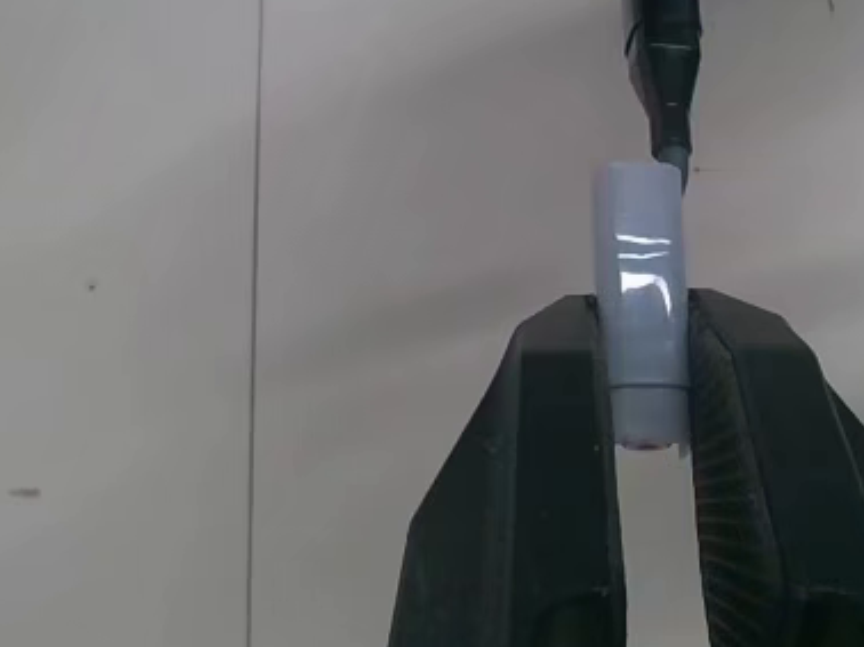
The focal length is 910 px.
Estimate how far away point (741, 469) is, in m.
0.069
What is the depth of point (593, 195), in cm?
10.1
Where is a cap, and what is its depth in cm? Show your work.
Position in the image: (641, 291)
Endpoints: (636, 161), (647, 449)
Size in the image = √((647 − 636)² + (449 − 161)²) = 288 px
Actual size ≈ 3.1 cm
Depth = focal length × actual size ÷ size in the image = 910 × 3.1 ÷ 288 = 9.8 cm
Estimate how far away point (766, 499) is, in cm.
6.5
